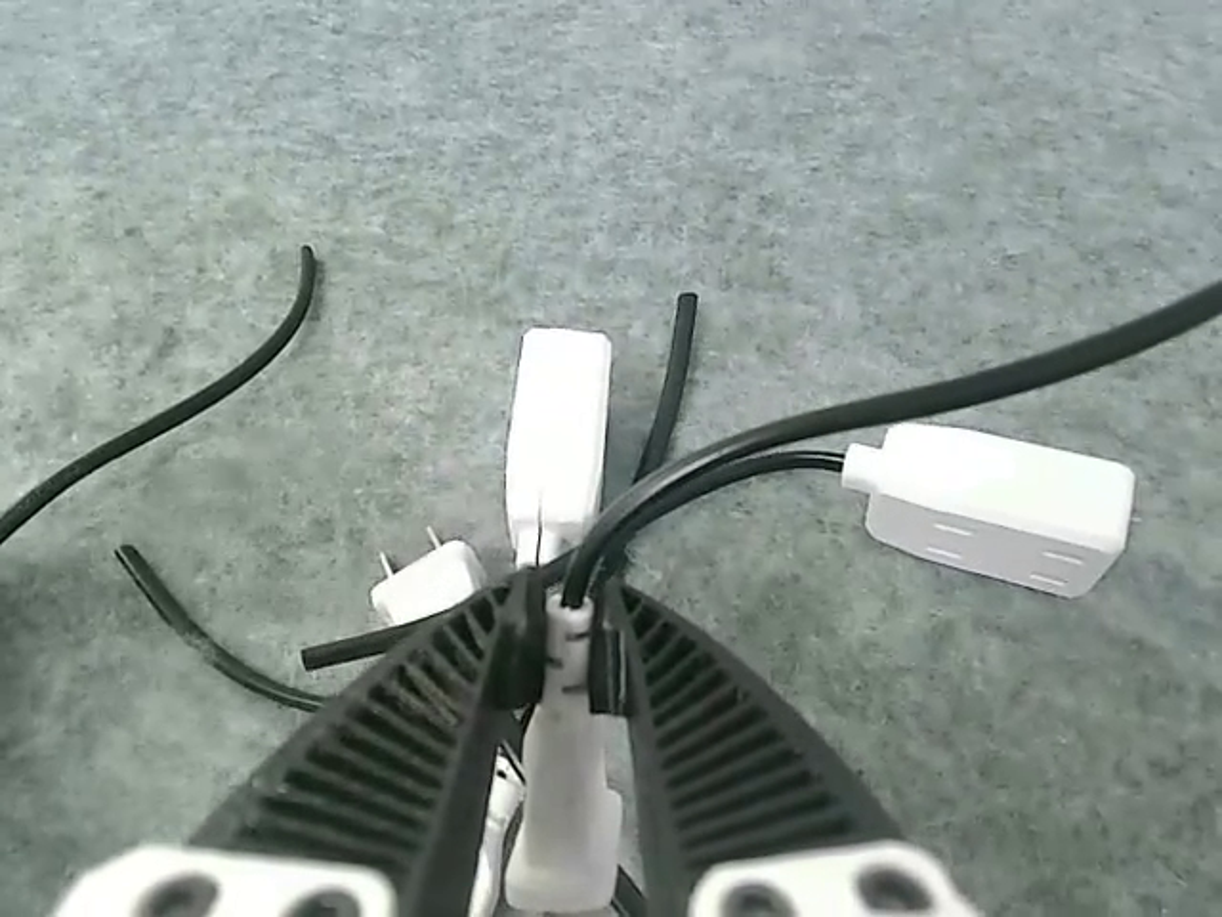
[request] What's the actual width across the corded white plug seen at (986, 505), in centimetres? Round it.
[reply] 3cm
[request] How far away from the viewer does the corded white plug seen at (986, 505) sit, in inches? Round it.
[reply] 7in
